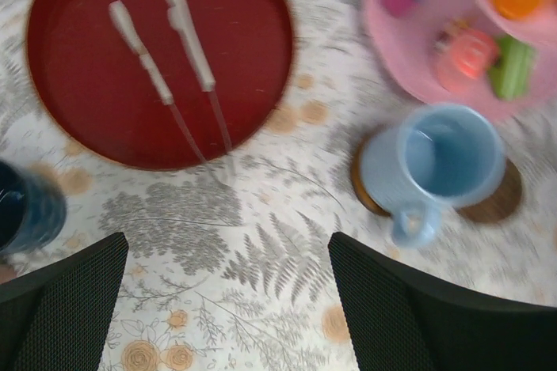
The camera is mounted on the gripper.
- Could the gripper sweep through the whole right half of the photo and hit the part of the red tray at 96,91?
[A] yes
[B] no
- [B]
- If the robot shifts sideways to the camera's left, does it go toward or away from the light-blue cup?
[A] toward
[B] away from
- [B]
- Swiping the light-blue cup toward the gripper: left or right, from the camera's view?
[A] right
[B] left
- [B]
